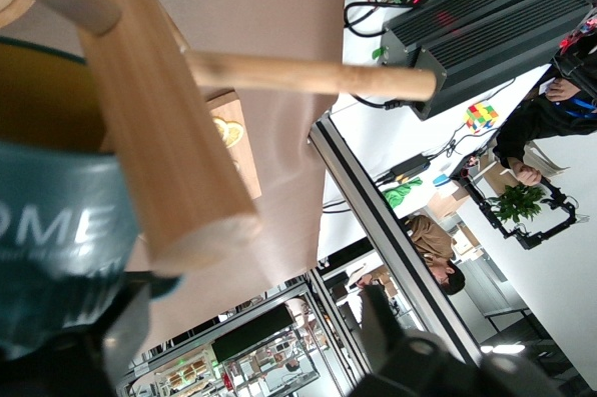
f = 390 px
1. What is the two-direction offset between the gripper axis and the cup in cm? Round it.
About 5 centimeters to the left and 5 centimeters up.
2. How far away does the cup sit from the point where this was shot in cm? Round it.
Looks like 10 centimeters.
